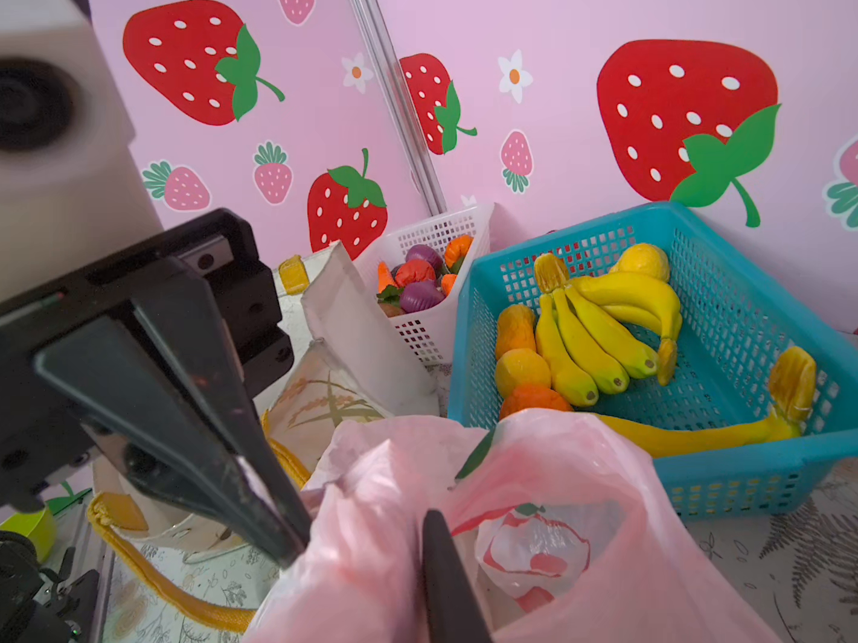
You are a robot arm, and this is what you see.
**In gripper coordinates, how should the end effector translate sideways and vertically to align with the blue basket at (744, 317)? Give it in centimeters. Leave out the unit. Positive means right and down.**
(28.3, 7.4)

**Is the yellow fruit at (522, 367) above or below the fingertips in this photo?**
Above

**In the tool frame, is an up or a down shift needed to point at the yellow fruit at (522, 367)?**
down

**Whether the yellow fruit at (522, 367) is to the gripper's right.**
Yes

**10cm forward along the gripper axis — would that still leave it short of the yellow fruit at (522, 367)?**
Yes

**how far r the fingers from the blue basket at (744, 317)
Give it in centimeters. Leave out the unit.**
37.5

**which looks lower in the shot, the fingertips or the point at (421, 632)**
The point at (421, 632)

